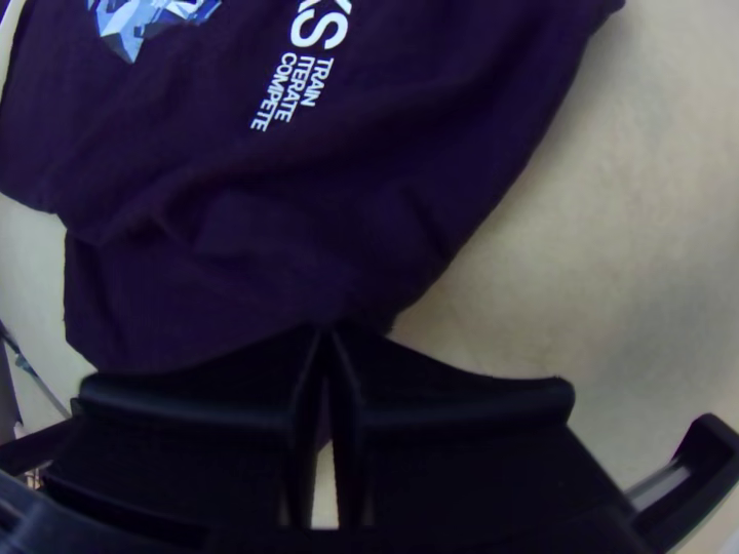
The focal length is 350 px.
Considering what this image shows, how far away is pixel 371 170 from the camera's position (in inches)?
5.03

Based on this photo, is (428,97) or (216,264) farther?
(216,264)

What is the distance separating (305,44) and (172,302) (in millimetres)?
135

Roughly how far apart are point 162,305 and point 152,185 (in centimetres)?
6.1

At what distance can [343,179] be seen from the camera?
0.13 m

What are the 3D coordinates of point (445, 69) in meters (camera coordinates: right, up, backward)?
(0.031, 0.076, -0.113)

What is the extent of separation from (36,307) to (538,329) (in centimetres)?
40.0

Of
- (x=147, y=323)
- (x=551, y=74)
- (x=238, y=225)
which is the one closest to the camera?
(x=551, y=74)

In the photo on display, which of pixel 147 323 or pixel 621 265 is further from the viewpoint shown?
pixel 147 323

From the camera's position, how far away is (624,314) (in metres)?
0.12

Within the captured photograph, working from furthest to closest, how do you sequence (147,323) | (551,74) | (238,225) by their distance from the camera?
(147,323) > (238,225) > (551,74)

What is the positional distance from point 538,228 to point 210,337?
0.14 m

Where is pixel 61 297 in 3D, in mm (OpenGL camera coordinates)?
(-251, -26, -208)

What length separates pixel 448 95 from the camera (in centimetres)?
11.2

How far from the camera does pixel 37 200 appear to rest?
0.18m

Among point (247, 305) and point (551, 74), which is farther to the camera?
point (247, 305)

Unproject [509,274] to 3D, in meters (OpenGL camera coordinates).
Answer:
(0.054, 0.000, -0.130)

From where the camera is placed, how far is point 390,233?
12.2cm

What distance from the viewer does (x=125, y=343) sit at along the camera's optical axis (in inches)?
6.20

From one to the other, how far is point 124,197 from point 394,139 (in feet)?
0.48

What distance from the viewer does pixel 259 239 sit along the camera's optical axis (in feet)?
0.42

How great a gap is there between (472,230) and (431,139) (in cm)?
3.7

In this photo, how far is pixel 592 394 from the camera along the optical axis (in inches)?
4.97
